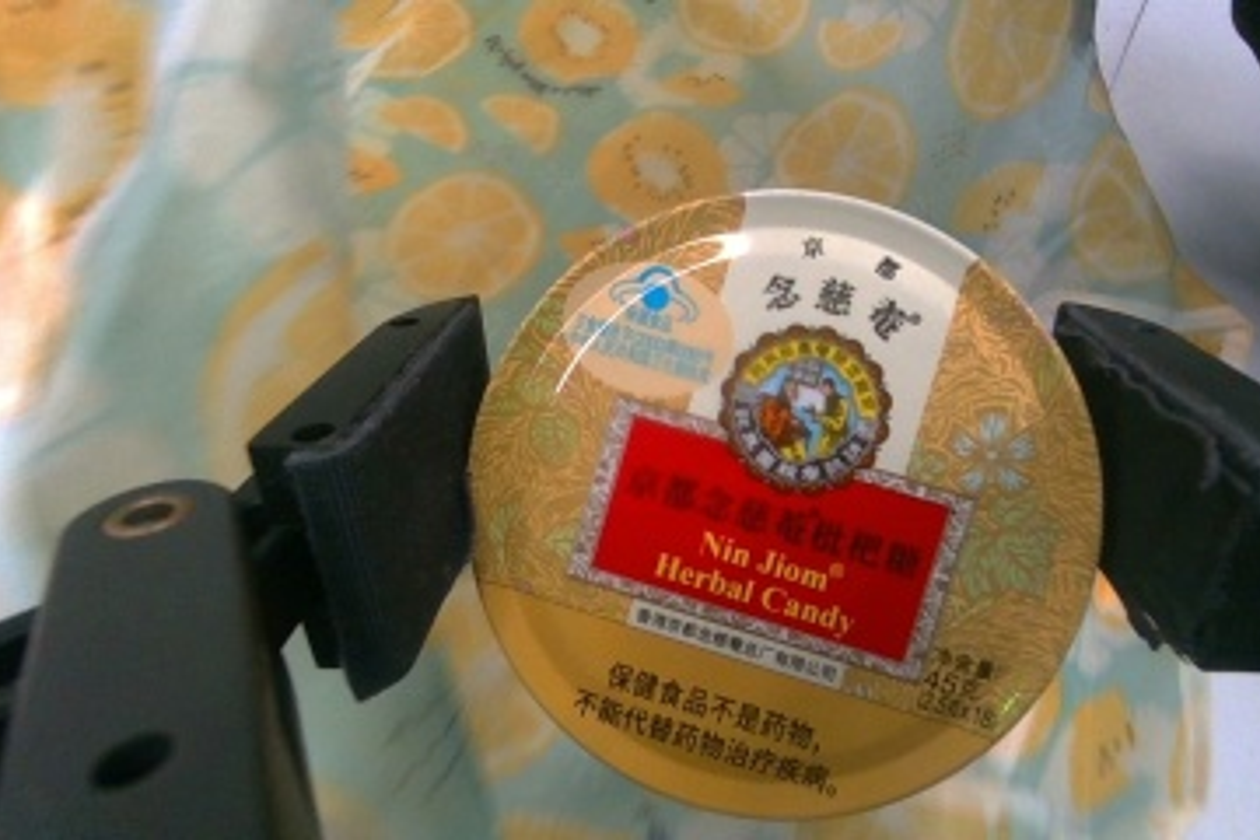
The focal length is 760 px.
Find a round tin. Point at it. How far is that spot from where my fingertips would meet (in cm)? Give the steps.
Where the fingertips would meet: at (747, 387), depth: about 10.8 cm
Round tin: at (789, 470), depth: about 7.6 cm
Forward = object depth - fingertip depth = 7.6 - 10.8 = -3.2 cm
Right of the fingertips: about 0.3 cm
Down from the fingertips: about 1.0 cm
Total distance = sqrt(forward^2 + right^2 + down^2) = sqrt((-3.2)^2 + 0.3^2 + 1.0^2) = 3.4 cm
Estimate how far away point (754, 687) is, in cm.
7.7
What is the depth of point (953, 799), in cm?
18.9
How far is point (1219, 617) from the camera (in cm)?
6.9
